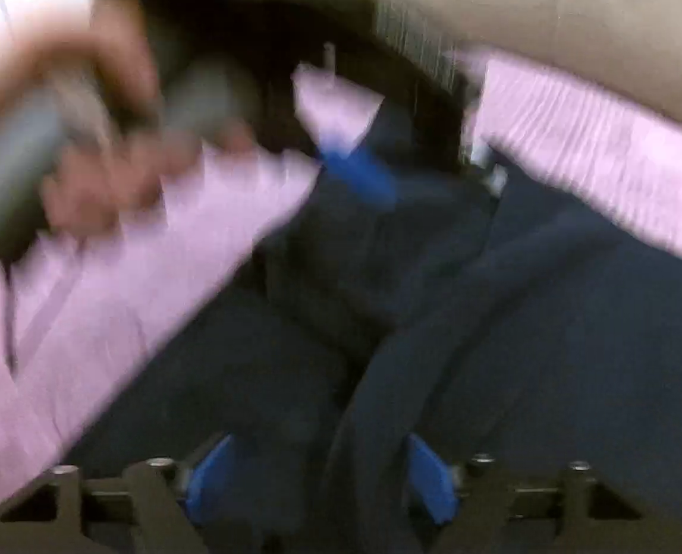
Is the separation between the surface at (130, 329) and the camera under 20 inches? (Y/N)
Y
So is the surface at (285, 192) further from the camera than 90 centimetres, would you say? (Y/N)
N
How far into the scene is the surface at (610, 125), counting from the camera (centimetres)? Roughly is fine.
45
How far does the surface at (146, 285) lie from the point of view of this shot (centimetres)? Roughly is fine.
34
